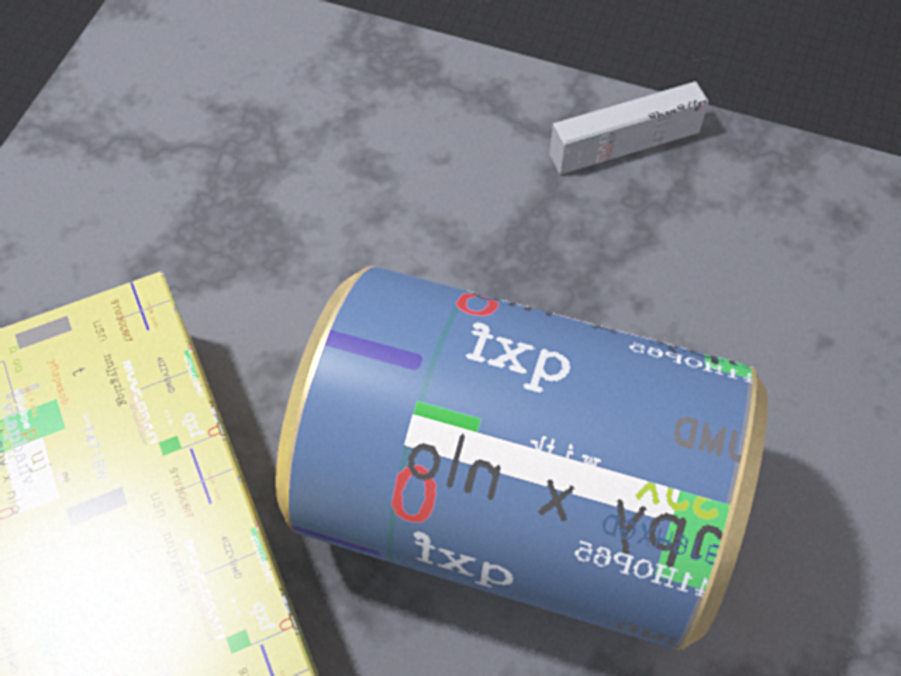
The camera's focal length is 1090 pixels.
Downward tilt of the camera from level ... 61°
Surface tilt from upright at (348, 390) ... 73°
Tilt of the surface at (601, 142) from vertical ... 0°
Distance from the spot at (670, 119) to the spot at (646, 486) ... 0.17 meters
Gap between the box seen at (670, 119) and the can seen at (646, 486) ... 0.08 meters
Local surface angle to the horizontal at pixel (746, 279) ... 0°
